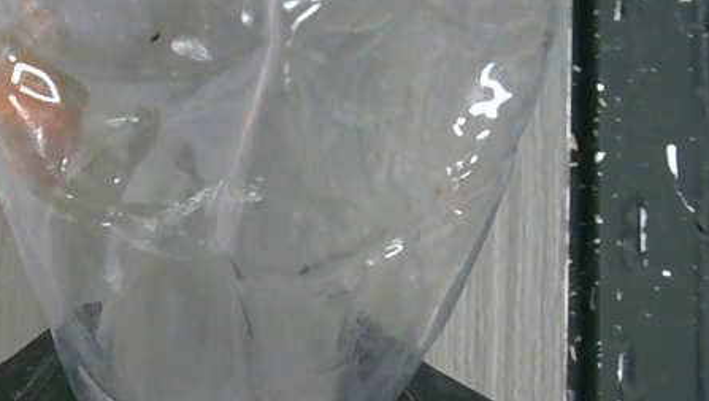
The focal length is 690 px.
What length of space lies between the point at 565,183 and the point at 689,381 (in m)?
0.10

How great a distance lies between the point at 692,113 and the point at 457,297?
5.04 inches

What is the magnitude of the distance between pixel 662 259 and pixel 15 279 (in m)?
0.29

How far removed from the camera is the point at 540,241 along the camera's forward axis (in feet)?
1.03

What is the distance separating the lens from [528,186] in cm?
31.7

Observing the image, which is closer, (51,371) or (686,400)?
(51,371)

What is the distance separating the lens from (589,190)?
318mm

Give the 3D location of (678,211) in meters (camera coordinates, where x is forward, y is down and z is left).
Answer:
(0.317, 0.005, -0.134)

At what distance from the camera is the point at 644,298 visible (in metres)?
0.31

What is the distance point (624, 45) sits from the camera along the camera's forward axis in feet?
1.08

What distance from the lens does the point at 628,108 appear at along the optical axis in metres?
0.32

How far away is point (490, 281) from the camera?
30.9 centimetres

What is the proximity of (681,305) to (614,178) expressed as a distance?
59 mm

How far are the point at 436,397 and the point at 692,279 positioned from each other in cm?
25.1

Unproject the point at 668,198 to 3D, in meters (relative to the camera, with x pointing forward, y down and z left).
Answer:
(0.318, 0.000, -0.130)

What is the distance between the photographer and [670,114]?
1.065 ft

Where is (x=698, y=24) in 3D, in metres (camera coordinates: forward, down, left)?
(0.331, -0.075, -0.146)

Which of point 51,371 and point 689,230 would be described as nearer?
point 51,371

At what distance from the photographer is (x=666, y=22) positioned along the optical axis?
0.33 m

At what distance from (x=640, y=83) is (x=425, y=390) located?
10.42 inches
